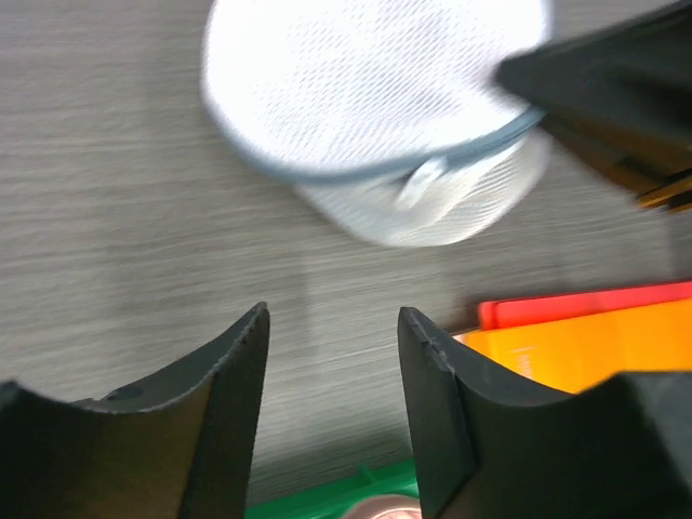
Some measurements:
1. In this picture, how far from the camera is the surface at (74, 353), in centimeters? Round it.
Somewhere near 25 centimeters.
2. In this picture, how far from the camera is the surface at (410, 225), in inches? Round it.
Roughly 8 inches from the viewpoint.
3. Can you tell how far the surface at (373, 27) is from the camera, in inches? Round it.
It's 7 inches away.
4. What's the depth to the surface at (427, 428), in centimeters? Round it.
Its depth is about 10 centimeters.
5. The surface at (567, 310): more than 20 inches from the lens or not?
Nope
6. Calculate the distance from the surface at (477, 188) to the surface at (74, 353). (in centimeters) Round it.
The distance is about 24 centimeters.
